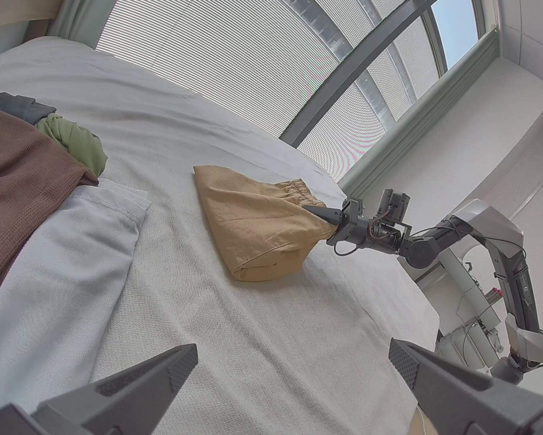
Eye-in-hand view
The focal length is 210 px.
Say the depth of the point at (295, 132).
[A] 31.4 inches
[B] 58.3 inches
B
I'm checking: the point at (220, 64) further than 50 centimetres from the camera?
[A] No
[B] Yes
B
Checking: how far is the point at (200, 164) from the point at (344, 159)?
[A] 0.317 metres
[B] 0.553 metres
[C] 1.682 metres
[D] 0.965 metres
C
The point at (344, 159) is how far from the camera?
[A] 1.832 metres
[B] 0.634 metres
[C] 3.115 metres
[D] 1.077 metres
A
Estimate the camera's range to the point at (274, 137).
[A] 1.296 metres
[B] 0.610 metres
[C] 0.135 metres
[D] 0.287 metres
A
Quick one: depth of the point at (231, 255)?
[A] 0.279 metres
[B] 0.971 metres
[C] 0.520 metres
A
